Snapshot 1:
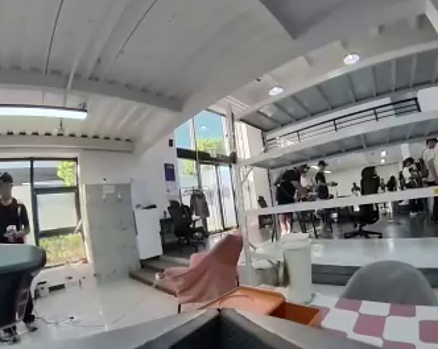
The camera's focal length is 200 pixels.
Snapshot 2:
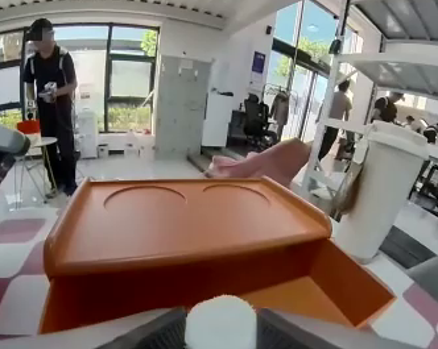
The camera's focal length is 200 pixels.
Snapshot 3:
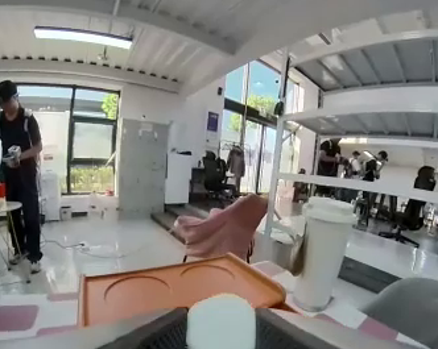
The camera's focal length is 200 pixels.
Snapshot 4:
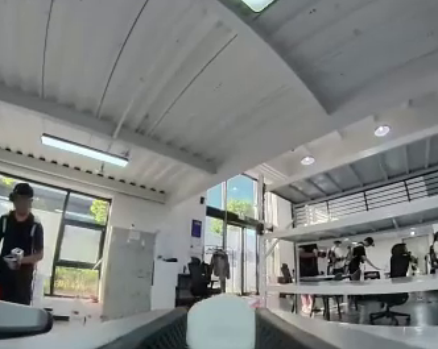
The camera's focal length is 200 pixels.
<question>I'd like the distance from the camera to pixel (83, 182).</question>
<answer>About 3.68 metres.</answer>
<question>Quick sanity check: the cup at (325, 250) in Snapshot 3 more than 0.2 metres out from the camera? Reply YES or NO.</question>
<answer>YES.</answer>
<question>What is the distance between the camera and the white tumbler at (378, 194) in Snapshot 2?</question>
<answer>About 0.20 metres.</answer>
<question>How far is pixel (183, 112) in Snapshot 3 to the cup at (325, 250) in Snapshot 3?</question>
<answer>About 4.66 metres.</answer>
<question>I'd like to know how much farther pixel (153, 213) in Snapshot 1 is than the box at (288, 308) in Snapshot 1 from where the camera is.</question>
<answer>About 3.68 metres.</answer>
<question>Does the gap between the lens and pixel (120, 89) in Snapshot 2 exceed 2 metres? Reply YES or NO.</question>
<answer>YES.</answer>
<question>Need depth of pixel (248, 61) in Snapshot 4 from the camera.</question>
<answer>About 1.78 metres.</answer>
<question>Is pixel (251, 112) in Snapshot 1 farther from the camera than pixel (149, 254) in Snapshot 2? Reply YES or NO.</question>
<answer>YES.</answer>
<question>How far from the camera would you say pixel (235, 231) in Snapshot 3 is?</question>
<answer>About 1.44 metres.</answer>
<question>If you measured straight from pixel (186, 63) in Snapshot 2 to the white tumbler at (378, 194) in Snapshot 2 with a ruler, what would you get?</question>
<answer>About 3.88 metres.</answer>
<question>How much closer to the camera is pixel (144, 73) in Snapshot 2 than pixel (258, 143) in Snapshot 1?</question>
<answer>4.25 metres.</answer>
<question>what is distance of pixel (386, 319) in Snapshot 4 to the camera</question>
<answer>About 1.90 metres.</answer>
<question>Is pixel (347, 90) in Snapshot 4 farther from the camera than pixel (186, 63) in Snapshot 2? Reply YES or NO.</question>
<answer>NO.</answer>
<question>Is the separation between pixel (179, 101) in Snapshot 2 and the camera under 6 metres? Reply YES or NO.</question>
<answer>YES.</answer>
